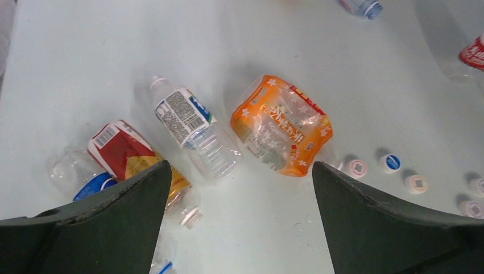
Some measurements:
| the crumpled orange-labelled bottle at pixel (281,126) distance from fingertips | 235 millimetres |
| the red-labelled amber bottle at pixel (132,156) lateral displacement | Left: 145 millimetres |
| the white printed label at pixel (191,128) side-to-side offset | Left: 69 millimetres |
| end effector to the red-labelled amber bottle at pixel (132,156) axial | 105 millimetres |
